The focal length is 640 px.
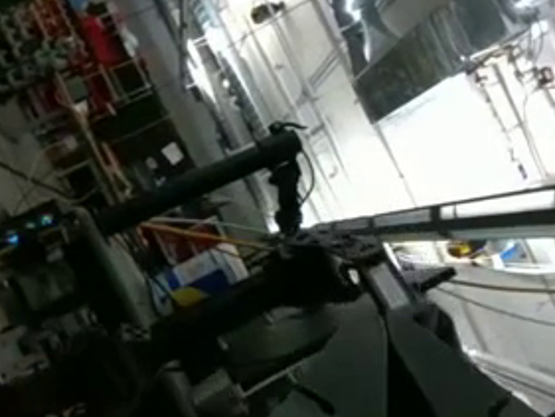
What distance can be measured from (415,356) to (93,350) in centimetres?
70.7

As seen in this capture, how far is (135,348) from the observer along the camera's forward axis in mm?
738

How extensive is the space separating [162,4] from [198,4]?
0.283 meters

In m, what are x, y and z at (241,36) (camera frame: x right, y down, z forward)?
(-0.273, -1.376, 5.225)

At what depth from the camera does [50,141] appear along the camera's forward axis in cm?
449.8

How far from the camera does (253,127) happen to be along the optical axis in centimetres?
525.9

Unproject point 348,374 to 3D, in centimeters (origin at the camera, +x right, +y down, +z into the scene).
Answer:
(0.9, 2.1, 7.9)

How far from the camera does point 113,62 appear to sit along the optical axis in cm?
474.1

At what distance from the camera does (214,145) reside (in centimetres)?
516.8

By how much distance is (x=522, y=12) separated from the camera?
280.5 cm

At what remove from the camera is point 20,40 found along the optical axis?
443.6 cm

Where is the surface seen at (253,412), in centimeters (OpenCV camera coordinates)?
(-4.0, 36.2, 113.4)

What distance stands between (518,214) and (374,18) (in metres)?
1.789

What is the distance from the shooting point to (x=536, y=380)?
4.217m

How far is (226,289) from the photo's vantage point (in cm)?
74.2

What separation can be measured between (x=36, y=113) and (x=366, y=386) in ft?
15.621

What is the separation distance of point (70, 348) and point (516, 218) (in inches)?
106.23
